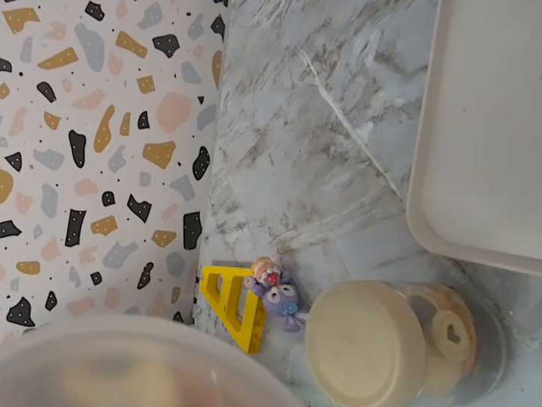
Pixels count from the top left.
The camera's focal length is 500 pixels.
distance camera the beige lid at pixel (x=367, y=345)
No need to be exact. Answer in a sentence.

The camera sees the beige lid at pixel (x=367, y=345) at a depth of 35 centimeters.

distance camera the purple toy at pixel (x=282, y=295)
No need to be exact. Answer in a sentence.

The camera sees the purple toy at pixel (x=282, y=295) at a depth of 55 centimeters.

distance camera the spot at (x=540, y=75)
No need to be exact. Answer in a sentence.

The camera sees the spot at (x=540, y=75) at a depth of 41 centimeters.

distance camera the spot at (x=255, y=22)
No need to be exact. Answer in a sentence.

The camera sees the spot at (x=255, y=22) at a depth of 67 centimeters.

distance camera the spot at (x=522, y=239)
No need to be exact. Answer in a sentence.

The camera sees the spot at (x=522, y=239) at a depth of 41 centimeters.

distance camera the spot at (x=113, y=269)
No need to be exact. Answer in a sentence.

The camera sees the spot at (x=113, y=269) at a depth of 72 centimeters.

